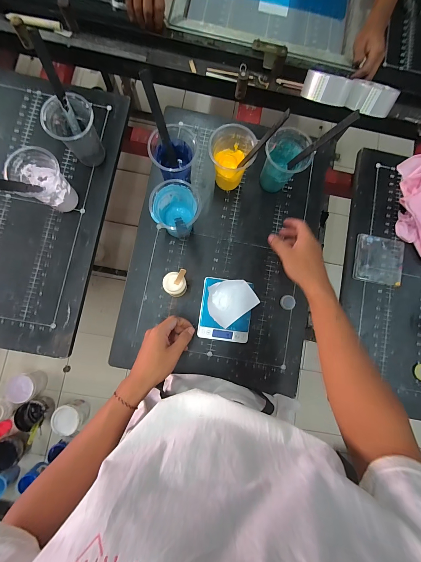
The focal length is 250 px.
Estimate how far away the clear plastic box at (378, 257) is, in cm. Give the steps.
Edges: (354, 256), (403, 263)
Real size ≈ 11.1 cm
Apparent size = sqrt((403 - 354)^2 + (263 - 256)^2) = 49 px
Distance = focal length * real size / apparent size = 250 * 11.1 / 49 = 56.6 cm
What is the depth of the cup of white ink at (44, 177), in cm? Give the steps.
Edges: (3, 167), (78, 199)
Real size ≈ 16.0 cm
Apparent size = sqrt((78 - 3)^2 + (199 - 167)^2) = 82 px
Distance = focal length * real size / apparent size = 250 * 16.0 / 82 = 48.8 cm
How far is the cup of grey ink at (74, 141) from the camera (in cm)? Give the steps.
Edges: (42, 105), (104, 157)
Real size ≈ 16.1 cm
Apparent size = sqrt((104 - 42)^2 + (157 - 105)^2) = 81 px
Distance = focal length * real size / apparent size = 250 * 16.1 / 81 = 49.7 cm
